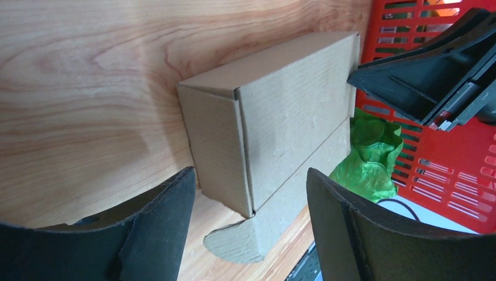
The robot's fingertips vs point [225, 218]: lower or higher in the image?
higher

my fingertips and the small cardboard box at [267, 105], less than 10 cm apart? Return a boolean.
true

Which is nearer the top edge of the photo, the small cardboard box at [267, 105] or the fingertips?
the small cardboard box at [267, 105]

